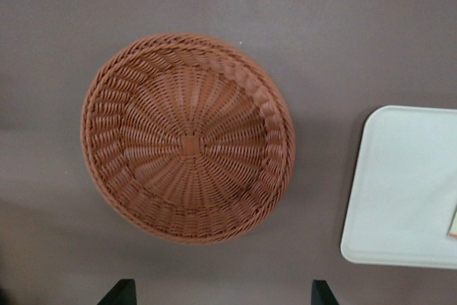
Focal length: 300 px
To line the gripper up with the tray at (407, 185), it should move 26.7 centimetres to the right and 0.6 centimetres up.
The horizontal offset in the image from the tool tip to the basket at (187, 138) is 7.7 centimetres to the left.
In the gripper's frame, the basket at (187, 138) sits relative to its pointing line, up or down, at 7.9 centimetres up.
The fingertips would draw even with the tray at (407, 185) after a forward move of 31.2 centimetres.
